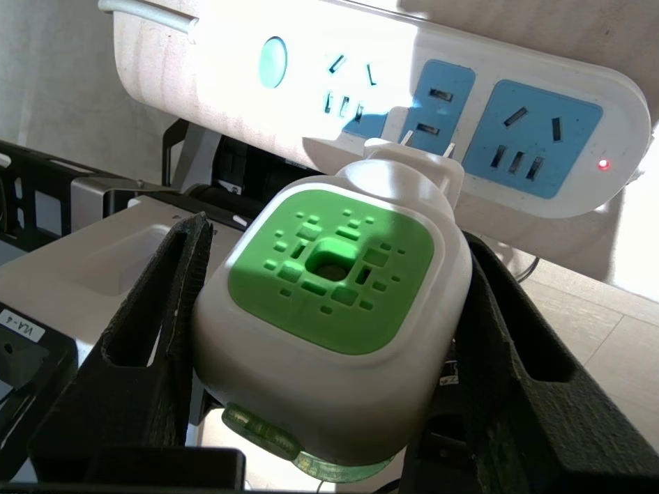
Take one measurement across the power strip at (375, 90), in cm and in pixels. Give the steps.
Physical size ~ 19.7 cm
Opposite edges: (199, 45), (641, 160)
Size in the image = sqrt((641 - 199)**2 + (160 - 45)**2) = 457 px
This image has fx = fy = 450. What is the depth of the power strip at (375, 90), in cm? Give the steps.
Distance = focal length * physical size / size in the image = 450 * 19.7 / 457 = 19.4 cm
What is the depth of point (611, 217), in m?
0.187
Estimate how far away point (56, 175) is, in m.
0.577
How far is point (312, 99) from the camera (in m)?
0.209
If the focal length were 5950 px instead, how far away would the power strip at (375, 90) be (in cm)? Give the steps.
Distance = focal length * physical size / size in the image = 5950 * 19.7 / 457 = 256.5 cm
